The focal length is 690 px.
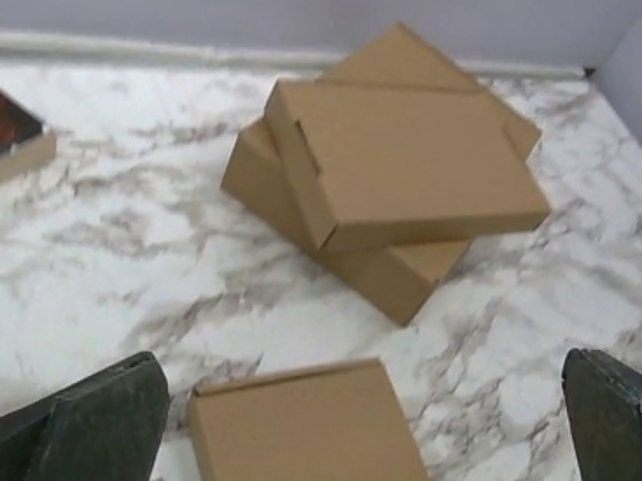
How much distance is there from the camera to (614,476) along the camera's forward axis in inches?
4.40

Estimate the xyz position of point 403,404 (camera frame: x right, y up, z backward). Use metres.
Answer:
(0.060, -0.120, -0.493)

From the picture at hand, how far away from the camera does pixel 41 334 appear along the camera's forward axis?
437 mm

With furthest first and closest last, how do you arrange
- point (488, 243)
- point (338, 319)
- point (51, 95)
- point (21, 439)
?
point (488, 243) → point (51, 95) → point (338, 319) → point (21, 439)

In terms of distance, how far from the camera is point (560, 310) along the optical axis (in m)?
0.611

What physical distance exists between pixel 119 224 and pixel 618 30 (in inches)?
28.03

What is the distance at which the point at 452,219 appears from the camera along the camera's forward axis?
0.494 metres

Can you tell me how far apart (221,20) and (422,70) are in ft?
0.615

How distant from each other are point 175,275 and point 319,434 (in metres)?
0.157

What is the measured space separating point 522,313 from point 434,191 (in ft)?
0.542

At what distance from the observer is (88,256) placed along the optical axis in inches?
18.92

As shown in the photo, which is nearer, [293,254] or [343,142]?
[343,142]

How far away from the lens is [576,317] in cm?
61.2

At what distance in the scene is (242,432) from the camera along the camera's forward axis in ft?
1.328

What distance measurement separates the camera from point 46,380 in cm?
42.0

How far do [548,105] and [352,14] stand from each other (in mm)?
282

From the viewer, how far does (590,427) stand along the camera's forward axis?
12.6 centimetres

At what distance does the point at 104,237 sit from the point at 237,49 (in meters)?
0.258

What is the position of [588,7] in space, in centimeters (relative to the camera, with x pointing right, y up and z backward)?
(32.9, 28.6, -82.5)

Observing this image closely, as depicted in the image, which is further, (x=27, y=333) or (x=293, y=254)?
(x=293, y=254)

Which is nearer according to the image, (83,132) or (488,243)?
(83,132)

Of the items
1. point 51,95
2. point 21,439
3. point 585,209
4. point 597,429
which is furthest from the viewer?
point 585,209

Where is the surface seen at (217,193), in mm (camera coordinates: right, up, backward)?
(-79, 36, -553)
